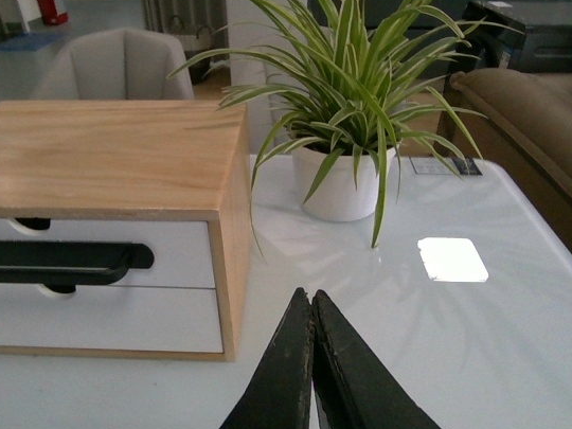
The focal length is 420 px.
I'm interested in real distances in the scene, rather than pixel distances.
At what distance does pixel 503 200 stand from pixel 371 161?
31.8 centimetres

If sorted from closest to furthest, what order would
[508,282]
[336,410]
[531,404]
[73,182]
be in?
[336,410] < [73,182] < [531,404] < [508,282]

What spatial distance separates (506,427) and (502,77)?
1.32m

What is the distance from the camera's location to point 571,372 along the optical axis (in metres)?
0.48

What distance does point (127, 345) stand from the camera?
1.490ft

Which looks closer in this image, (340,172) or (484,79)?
(340,172)

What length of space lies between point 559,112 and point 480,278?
0.86 metres

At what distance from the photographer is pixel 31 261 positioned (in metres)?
0.36

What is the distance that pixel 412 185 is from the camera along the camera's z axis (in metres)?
0.81

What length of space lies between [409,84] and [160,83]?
783 millimetres

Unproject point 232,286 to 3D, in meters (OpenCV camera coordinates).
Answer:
(-0.055, 0.073, 0.430)

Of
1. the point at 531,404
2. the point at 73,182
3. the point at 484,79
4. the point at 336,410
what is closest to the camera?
the point at 336,410

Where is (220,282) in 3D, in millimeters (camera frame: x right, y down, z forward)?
(-62, 64, 398)

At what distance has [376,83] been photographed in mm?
599

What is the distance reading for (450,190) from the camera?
0.79m

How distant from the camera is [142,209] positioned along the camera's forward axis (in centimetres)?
35.5

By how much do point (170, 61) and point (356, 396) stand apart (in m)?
1.21

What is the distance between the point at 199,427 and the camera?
408mm

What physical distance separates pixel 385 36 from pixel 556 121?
910 mm

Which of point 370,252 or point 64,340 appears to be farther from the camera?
point 370,252

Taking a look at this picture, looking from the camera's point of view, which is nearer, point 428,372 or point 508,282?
point 428,372

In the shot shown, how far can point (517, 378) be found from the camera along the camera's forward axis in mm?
472

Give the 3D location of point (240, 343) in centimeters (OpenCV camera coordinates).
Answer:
(-5.2, 15.0, 49.0)
